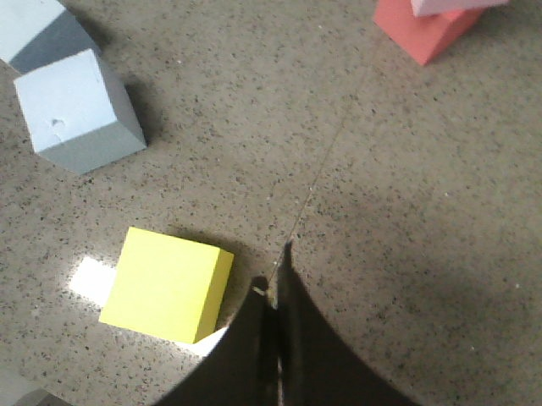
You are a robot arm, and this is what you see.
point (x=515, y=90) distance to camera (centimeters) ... 33.8
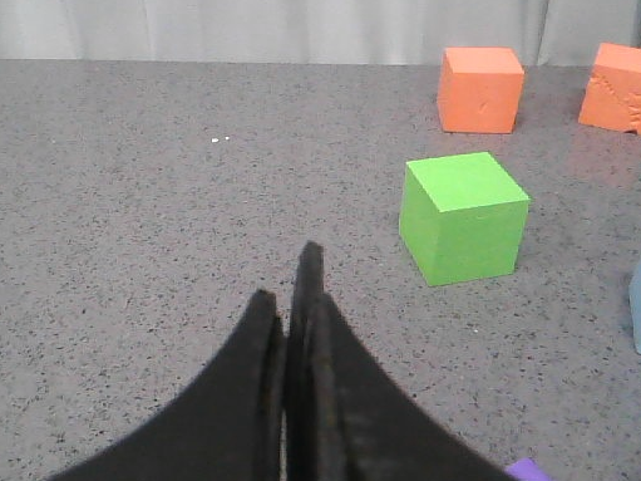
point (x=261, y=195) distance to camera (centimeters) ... 49.5
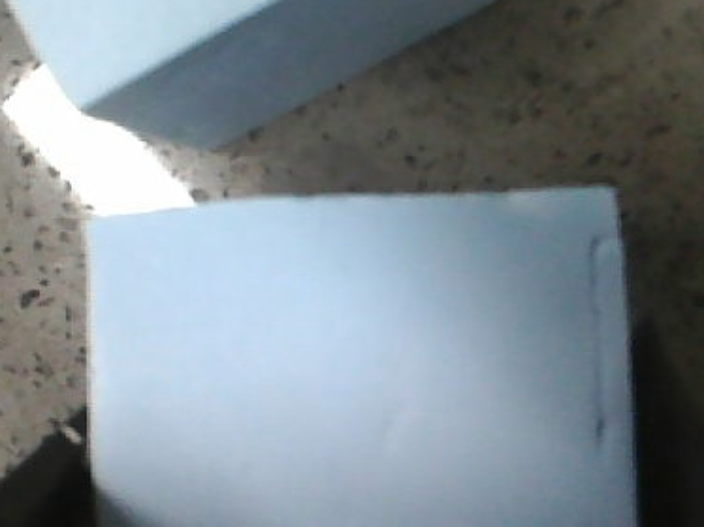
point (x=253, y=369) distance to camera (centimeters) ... 10.3
